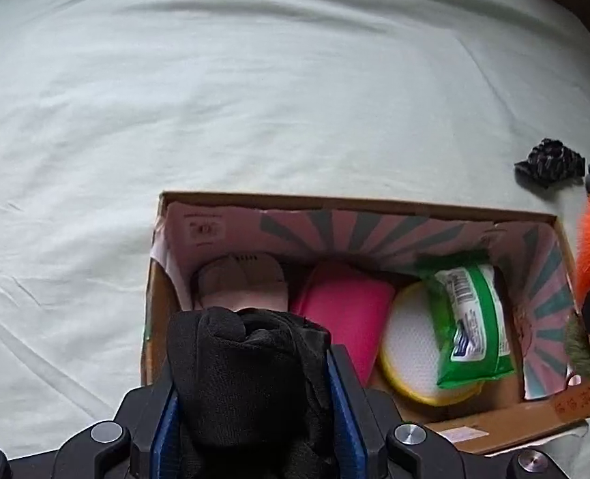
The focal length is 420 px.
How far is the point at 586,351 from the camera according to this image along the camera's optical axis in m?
0.121

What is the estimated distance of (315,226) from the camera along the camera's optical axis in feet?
0.931

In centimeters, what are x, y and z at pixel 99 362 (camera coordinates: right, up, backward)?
(-14.4, -9.2, -28.0)

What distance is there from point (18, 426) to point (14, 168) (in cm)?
24.0

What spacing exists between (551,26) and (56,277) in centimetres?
81.9

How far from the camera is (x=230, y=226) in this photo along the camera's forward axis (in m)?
0.276

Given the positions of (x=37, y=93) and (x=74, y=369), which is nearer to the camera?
(x=74, y=369)

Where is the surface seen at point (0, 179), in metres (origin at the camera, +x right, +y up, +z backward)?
(-0.280, 0.060, -0.328)

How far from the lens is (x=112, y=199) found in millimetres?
340

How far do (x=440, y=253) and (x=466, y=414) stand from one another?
13.5 cm

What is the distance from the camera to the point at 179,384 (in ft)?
0.268

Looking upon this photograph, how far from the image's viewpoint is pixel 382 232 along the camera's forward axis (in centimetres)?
29.4

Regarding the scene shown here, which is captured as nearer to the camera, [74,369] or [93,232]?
[74,369]

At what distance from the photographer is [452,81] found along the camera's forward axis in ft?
1.589

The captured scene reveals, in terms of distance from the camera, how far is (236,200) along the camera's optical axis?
256mm

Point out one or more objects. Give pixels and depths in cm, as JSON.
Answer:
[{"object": "cardboard box", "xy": [498, 425], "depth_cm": 24.6}, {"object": "glossy green wipes pack", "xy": [471, 323], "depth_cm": 28.4}, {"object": "round white-and-yellow sponge", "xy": [413, 360], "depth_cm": 30.8}]

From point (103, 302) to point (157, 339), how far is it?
11.5 centimetres

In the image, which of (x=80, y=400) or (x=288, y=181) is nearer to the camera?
(x=80, y=400)
